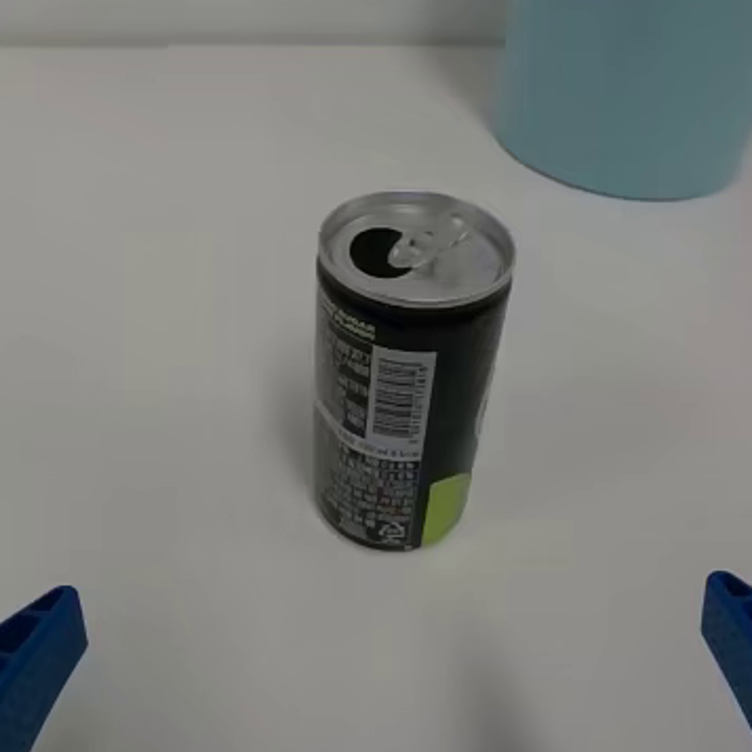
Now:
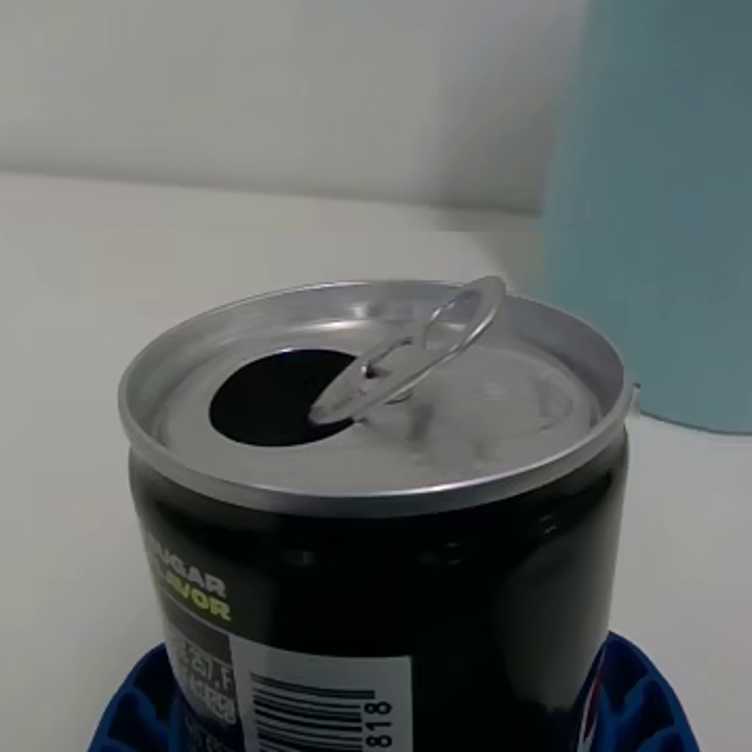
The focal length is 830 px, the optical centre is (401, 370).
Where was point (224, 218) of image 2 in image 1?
[251, 68]
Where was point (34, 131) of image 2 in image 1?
[87, 7]
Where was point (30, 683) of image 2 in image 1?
[190, 366]
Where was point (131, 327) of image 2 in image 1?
[199, 156]
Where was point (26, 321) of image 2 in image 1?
[120, 157]
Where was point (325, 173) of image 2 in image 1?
[329, 23]
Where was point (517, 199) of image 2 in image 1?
[492, 31]
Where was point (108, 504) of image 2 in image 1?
[212, 270]
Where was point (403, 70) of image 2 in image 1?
out of view
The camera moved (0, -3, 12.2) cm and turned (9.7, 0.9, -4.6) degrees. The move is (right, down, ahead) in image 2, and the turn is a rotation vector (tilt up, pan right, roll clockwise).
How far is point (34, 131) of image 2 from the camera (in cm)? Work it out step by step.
In image 1: (87, 7)
Lens distortion: small
Corrected for the turn = (87, 7) rotated by (-9.7, -0.9, 4.6) degrees = (114, 140)
Parallax in x = 114 - 34 = 80 px
Pixels from centre = 114 - 401 = -287 px
Depth = (focal length * move right - pixels from centre * move ahead) / parallax = (830 * 0 - (-287) * 12.2) / 80 = (0 - (-3501.4)) / 80 = 3501.4 / 80 = 43.8 cm
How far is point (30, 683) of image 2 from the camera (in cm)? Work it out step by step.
In image 1: (190, 366)
Lens distortion: small
Corrected for the turn = (190, 366) rotated by (-9.7, -0.9, 4.6) degrees = (169, 490)
Parallax in y = 490 - 683 = -193 px
Pixels from centre = 490 - 370 = 120 px
Depth = (focal length * move down - pixels from centre * move ahead) / parallax = (830 * (-3) - 120 * 12.2) / (-193) = (-2490 - 1464) / (-193) = -3954 / (-193) = 20.5 cm
